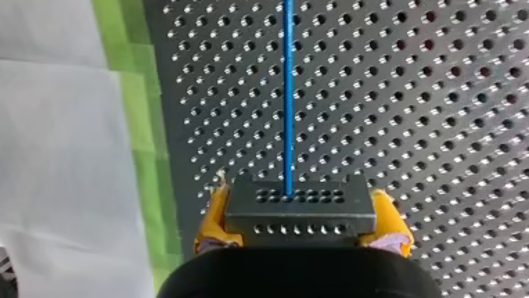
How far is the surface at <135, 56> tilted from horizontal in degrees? Approx. 0°
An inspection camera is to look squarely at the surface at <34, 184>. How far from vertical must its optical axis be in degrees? Approx. 6°
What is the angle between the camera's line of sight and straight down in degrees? Approx. 32°
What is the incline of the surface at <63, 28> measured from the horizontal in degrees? Approx. 1°
